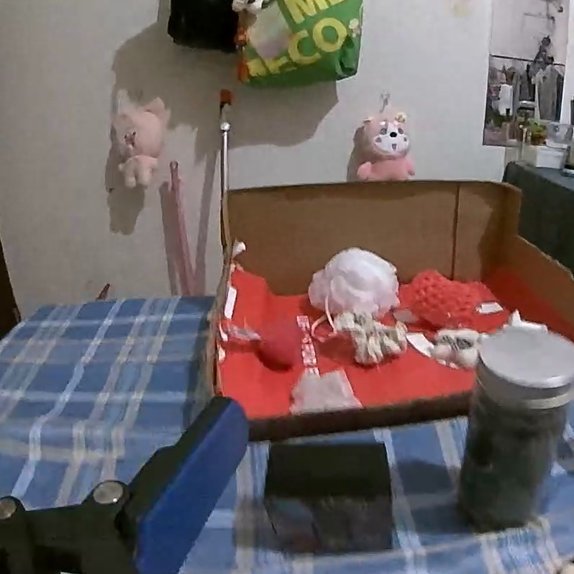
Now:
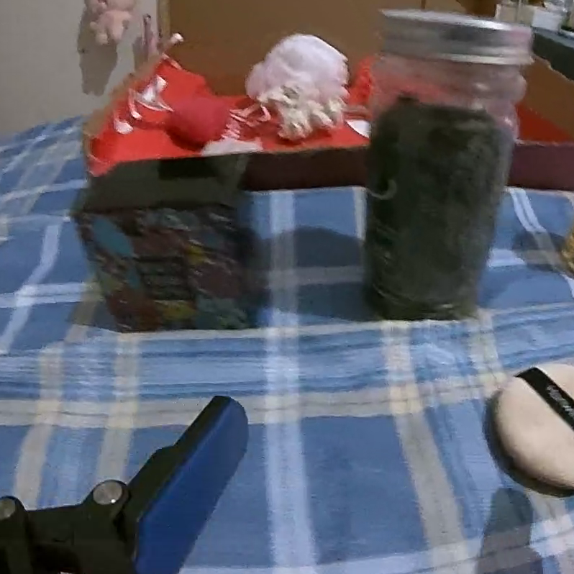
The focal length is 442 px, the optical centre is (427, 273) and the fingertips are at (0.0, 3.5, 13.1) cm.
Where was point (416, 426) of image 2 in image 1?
out of view
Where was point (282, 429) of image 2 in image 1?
out of view
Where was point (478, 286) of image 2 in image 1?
[538, 501]
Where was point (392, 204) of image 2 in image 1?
[489, 476]
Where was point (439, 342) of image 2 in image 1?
[517, 544]
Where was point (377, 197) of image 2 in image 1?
[478, 469]
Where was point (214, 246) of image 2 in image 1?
[374, 512]
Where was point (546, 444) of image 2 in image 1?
out of view
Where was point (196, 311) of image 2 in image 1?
[350, 541]
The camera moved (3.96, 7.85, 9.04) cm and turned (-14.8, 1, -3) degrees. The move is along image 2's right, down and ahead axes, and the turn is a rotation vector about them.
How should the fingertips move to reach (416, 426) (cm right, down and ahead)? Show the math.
In image 1: out of view, so can't triangulate
Depth by eye ≈ 15.3 cm
Right of the camera ≈ -0.4 cm
Down from the camera ≈ 5.5 cm
From the fingertips = (right, down, depth) - fingertips = (-0.4, 5.5, 15.3) - (0.0, 3.5, 13.1) = (-0.4, 2.0, 2.2) cm
Is that point where the fingertips would close? no
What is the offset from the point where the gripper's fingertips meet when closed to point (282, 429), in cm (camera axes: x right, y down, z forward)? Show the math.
In image 1: out of view, so can't triangulate
Depth by eye ≈ 14.3 cm
Right of the camera ≈ -5.1 cm
Down from the camera ≈ 5.5 cm
From the fingertips = (right, down, depth) - fingertips = (-5.1, 5.5, 14.3) - (0.0, 3.5, 13.1) = (-5.1, 2.0, 1.2) cm
Is that point where the fingertips would close? no
